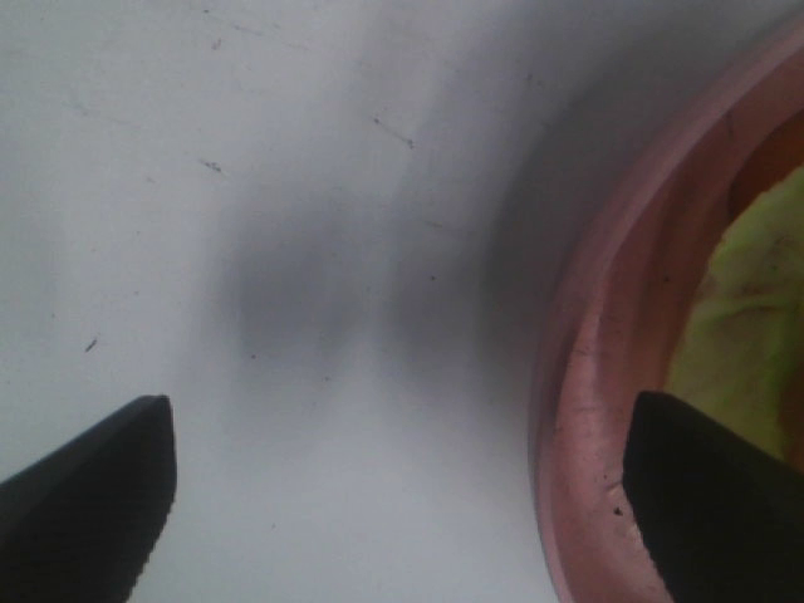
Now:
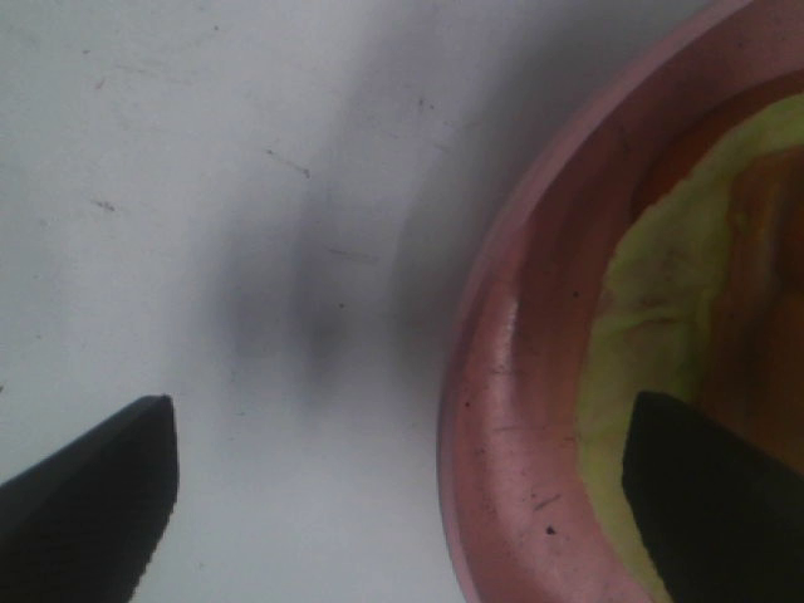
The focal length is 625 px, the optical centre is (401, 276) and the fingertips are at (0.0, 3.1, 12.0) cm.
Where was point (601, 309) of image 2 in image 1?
[701, 295]
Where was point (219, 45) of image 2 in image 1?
[338, 12]
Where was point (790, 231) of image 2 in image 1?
out of view
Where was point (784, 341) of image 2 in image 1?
out of view
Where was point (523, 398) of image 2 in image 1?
[604, 380]
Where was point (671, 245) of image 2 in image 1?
[780, 233]
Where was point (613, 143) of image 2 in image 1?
[721, 129]
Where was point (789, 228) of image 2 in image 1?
out of view
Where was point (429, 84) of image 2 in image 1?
[538, 60]
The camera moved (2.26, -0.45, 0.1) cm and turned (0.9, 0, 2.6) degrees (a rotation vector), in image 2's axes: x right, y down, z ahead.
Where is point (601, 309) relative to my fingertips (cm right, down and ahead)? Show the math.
Match in image 1: (701, 295)
Lens distortion: small
With the camera's turn undone = (701, 295) rotated by (-0.9, 0, -2.6) degrees = (702, 291)
Parallax in x = 702 - 601 = 101 px
Pixels from centre = 702 - 401 = 301 px
Depth = (focal length * move right - pixels from centre * move ahead) / parallax = (625 * 2.26 - 301 * 0.1) / 101 = (1412.5 - 30.1) / 101 = 1382.4 / 101 = 13.7 cm
Right of the camera = (x - centre x) * depth / focal length = (601 - 401) * 13.7 / 625 = 4.4 cm
Down from the camera = (y - centre y) * depth / focal length = (309 - 276) * 13.7 / 625 = 0.7 cm
Offset = (right, down, depth) - fingertips = (4.4, 0.7, 13.7) - (0.0, 3.1, 12.0) = (4.4, -2.4, 1.7) cm
Between the fingers? no
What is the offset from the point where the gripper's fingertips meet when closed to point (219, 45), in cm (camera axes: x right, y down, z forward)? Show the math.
Match in image 1: (338, 12)
Lens distortion: small
With the camera's turn undone = (338, 12) rotated by (-0.9, 0, -2.6) degrees = (327, 27)
Parallax in x = 327 - 219 = 108 px
Pixels from centre = 327 - 401 = -74 px
Depth = (focal length * move right - pixels from centre * move ahead) / parallax = (625 * 2.26 - (-74) * 0.1) / 108 = (1412.5 - (-7.4)) / 108 = 1419.9 / 108 = 13.1 cm
Right of the camera = (x - centre x) * depth / focal length = (219 - 401) * 13.1 / 625 = -3.8 cm
Down from the camera = (y - centre y) * depth / focal length = (45 - 276) * 13.1 / 625 = -4.8 cm
Offset = (right, down, depth) - fingertips = (-3.8, -4.8, 13.1) - (0.0, 3.1, 12.0) = (-3.8, -7.9, 1.1) cm
Between the fingers? no
